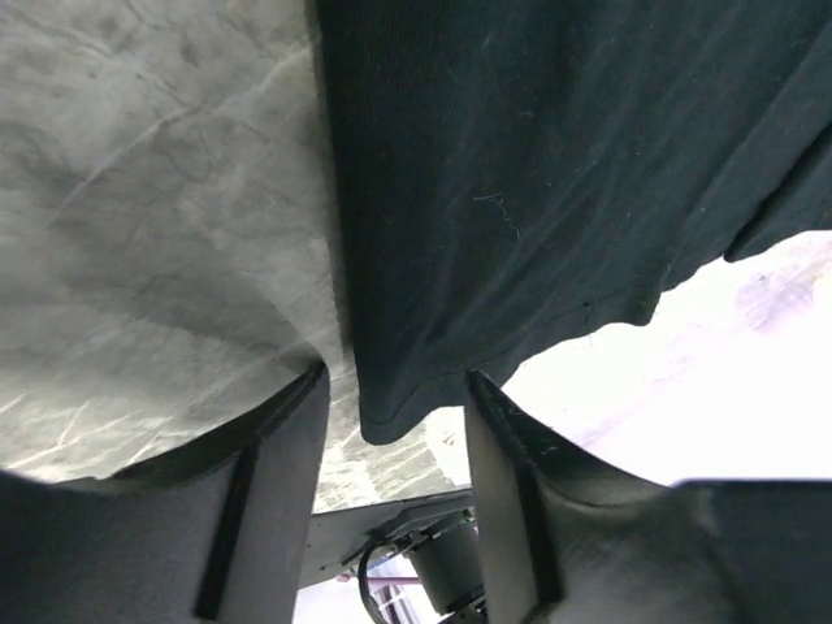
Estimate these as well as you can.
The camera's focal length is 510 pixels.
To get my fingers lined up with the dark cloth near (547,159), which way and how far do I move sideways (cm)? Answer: right by 3.6 cm
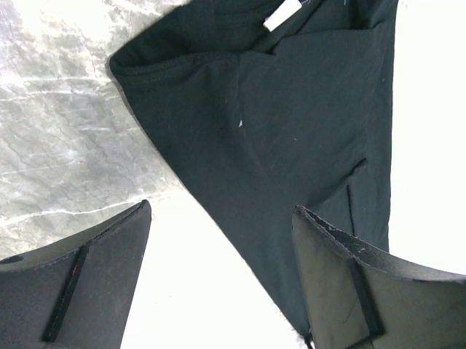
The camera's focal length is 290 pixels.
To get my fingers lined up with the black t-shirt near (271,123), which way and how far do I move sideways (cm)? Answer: right by 4.4 cm
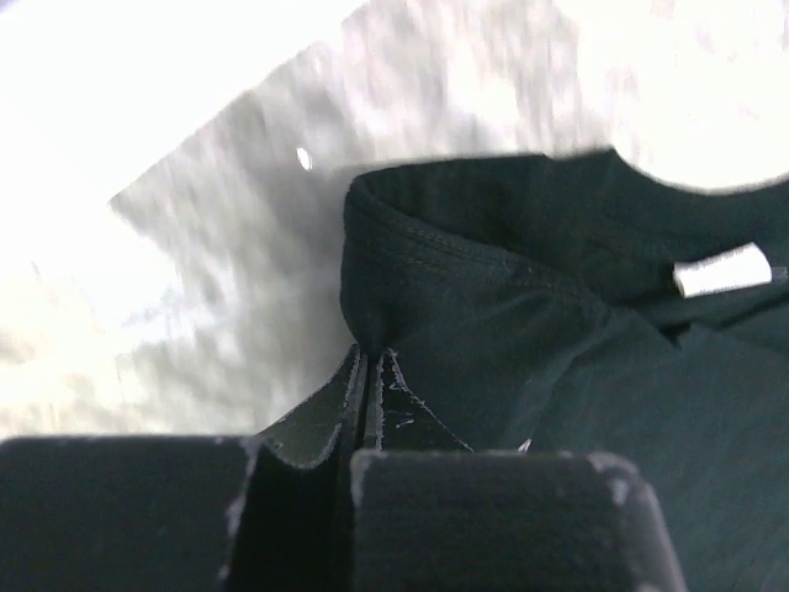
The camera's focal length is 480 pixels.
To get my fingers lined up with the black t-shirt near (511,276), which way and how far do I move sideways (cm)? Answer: right by 4.5 cm
